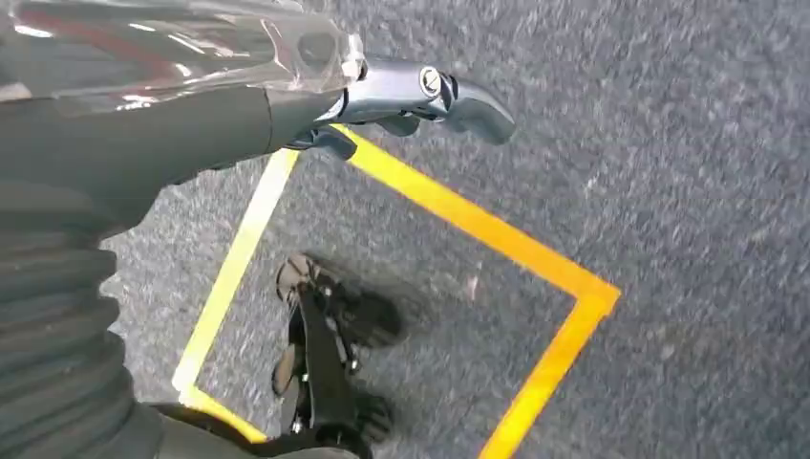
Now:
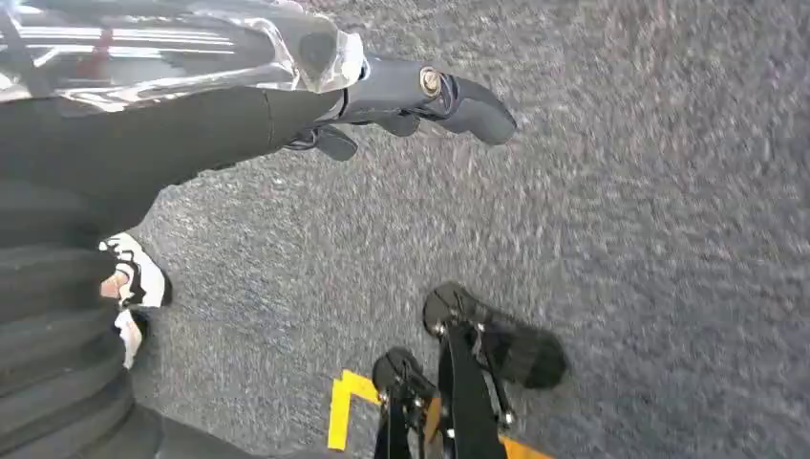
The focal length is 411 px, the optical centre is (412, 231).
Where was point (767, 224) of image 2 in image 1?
[577, 202]
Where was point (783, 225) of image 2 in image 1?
[587, 203]
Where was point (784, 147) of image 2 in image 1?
[587, 144]
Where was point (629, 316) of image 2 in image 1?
[481, 279]
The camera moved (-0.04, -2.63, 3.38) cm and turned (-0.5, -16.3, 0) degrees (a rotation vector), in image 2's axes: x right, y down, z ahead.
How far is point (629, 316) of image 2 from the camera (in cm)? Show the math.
In image 1: (481, 279)
Lens distortion: small
Corrected for the turn = (481, 279) rotated by (0.5, 16.3, 0) degrees = (611, 280)
Shift in y = 280 - 316 = -36 px
Pixels from centre = 280 - 231 = 49 px
Depth = (focal length × move down - pixels from centre × move ahead) / shift = (411 × (-2.63) - 49 × 3.38) / (-36) = (-1080.93 - 165.62) / (-36) = -1246.55 / (-36) = 34.6 cm
